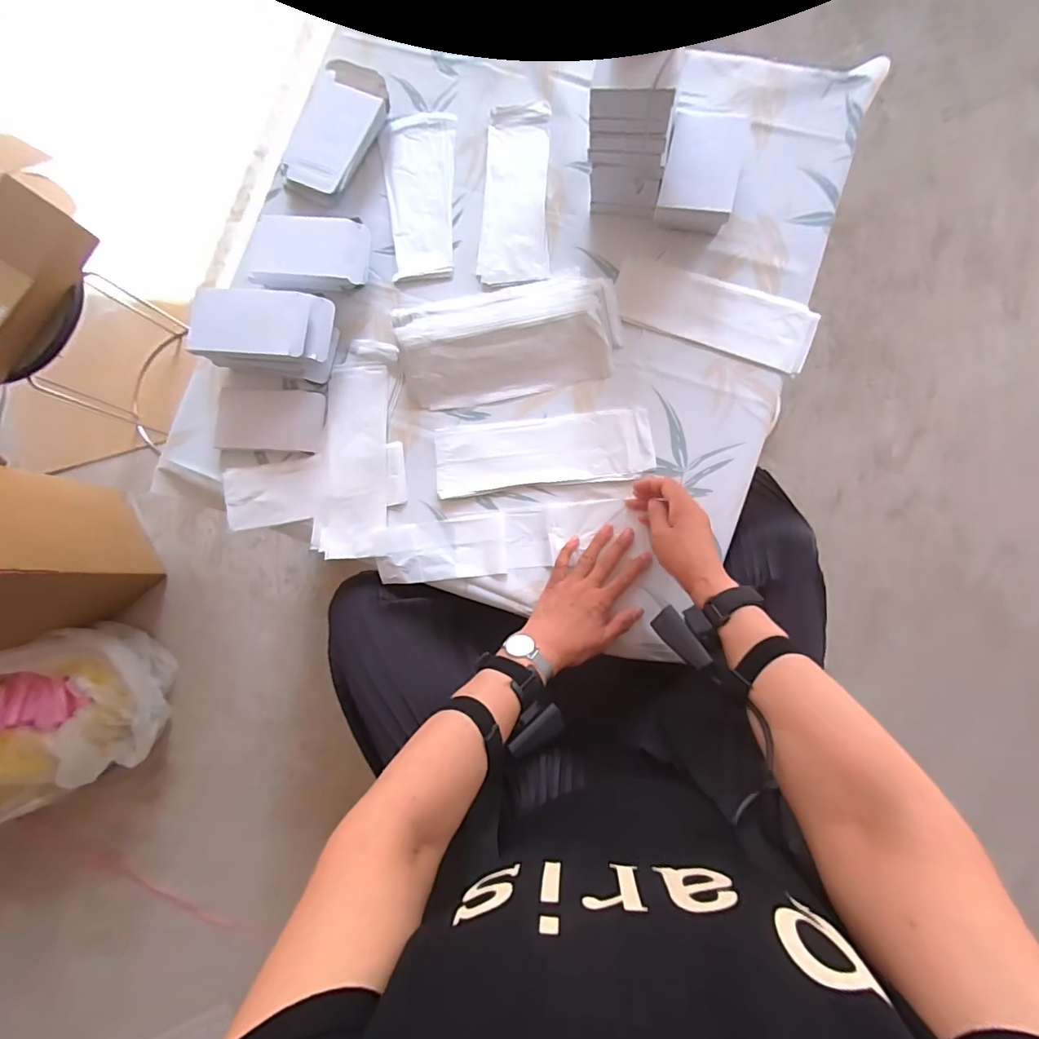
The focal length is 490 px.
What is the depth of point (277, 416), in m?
0.683
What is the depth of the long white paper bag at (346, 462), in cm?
67.0
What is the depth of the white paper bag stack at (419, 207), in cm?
72.2
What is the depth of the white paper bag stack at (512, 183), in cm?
69.4
